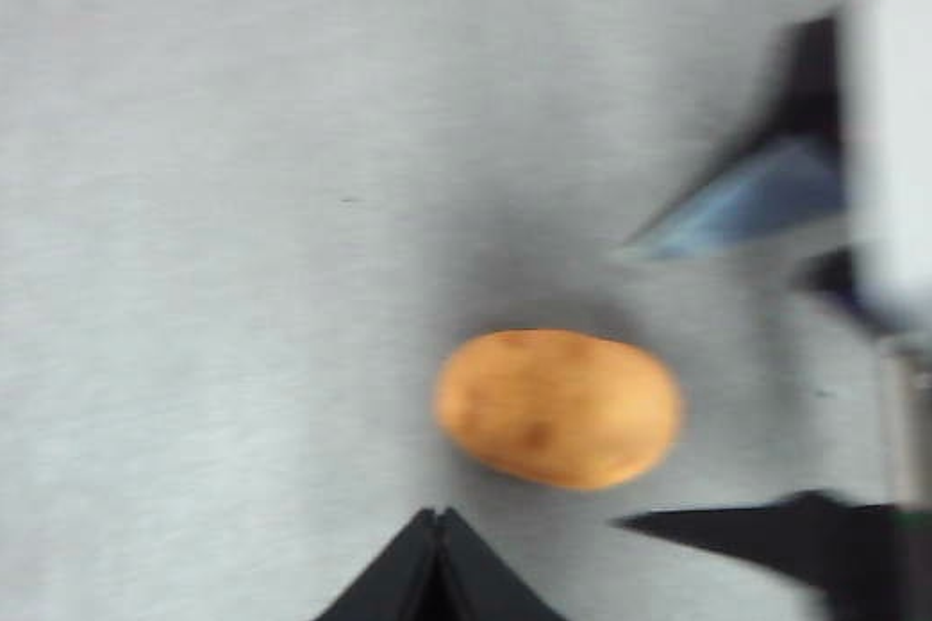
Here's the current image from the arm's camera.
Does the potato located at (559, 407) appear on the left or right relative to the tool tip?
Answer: right
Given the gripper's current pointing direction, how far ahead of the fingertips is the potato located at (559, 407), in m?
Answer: 0.17 metres
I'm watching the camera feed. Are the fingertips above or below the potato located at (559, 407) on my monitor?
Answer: below
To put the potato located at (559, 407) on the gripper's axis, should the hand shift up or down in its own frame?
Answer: down
